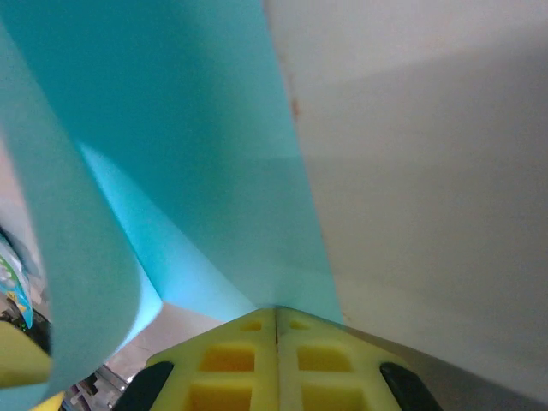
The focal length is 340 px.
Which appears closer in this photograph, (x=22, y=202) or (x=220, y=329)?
(x=220, y=329)

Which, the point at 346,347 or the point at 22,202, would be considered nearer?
the point at 346,347

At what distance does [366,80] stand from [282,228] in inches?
1.48

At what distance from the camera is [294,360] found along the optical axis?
6.5 centimetres

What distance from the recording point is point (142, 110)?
0.090 meters

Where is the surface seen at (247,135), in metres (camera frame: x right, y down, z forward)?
(-0.005, -0.015, 0.070)

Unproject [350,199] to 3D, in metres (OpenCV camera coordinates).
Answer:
(0.014, -0.001, 0.062)

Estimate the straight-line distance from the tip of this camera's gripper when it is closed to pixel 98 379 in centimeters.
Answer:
32.6

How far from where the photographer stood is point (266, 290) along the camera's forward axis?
92 mm

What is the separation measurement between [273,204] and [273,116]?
20 mm

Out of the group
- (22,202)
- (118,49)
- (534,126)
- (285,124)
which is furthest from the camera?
(22,202)

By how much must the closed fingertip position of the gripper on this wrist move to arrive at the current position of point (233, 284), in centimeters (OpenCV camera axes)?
(-1.3, -1.0, 0.7)

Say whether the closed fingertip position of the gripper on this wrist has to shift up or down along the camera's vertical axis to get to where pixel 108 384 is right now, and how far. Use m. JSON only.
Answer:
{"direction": "down", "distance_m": 0.135}

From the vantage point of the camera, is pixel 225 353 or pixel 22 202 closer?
pixel 225 353

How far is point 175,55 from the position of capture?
2.87 inches

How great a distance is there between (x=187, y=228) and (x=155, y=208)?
0.016 meters

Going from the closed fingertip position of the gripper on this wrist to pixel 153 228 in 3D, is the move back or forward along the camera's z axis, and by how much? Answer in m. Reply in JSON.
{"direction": "forward", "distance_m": 0.024}

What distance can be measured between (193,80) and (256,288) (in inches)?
2.22

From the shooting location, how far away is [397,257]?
0.202ft

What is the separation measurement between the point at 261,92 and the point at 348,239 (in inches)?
1.29

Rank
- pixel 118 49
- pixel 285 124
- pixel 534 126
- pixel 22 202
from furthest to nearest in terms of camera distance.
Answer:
pixel 22 202, pixel 118 49, pixel 285 124, pixel 534 126

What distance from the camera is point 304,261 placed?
7.7 centimetres

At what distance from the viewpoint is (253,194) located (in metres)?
0.078

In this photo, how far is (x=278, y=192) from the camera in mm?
72

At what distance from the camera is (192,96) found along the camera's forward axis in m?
0.075

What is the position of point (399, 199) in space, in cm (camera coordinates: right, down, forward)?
(2.1, -0.1, 5.6)

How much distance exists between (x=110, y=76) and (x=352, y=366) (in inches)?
3.72
